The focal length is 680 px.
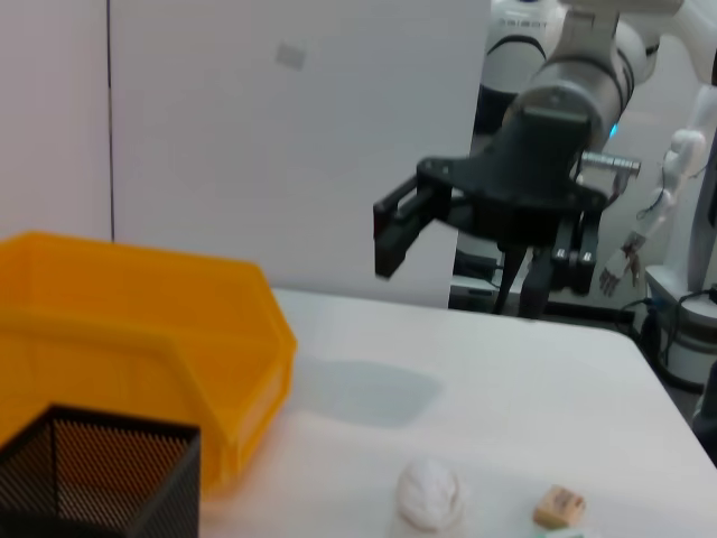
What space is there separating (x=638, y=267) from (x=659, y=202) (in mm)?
236

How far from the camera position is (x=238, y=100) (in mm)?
732

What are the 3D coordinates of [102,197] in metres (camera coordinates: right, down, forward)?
(-0.274, -0.082, 0.758)

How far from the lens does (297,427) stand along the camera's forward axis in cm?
50.9

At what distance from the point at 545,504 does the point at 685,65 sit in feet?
7.920

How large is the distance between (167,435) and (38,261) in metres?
0.272

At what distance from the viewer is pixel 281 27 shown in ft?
2.307

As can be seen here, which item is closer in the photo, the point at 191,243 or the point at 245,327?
the point at 245,327

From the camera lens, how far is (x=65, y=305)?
520mm

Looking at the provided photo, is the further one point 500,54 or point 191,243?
point 500,54

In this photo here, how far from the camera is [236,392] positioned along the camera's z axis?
504 millimetres

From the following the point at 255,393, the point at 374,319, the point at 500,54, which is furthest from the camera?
the point at 500,54

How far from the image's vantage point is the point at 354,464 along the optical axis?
0.469 m

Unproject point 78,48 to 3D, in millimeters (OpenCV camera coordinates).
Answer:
(-265, -218, 672)

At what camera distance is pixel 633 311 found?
280.1 cm

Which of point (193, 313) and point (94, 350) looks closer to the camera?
point (94, 350)

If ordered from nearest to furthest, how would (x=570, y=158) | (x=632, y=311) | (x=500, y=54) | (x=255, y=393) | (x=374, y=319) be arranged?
1. (x=570, y=158)
2. (x=255, y=393)
3. (x=374, y=319)
4. (x=500, y=54)
5. (x=632, y=311)

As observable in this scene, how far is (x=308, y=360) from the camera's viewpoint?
620 millimetres

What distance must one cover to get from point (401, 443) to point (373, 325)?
0.221 m

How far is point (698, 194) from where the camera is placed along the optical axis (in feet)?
8.109

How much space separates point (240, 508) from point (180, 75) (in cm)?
48.2

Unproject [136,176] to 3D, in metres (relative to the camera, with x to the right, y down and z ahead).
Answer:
(-0.240, -0.107, 0.768)

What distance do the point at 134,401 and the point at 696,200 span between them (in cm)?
253.4
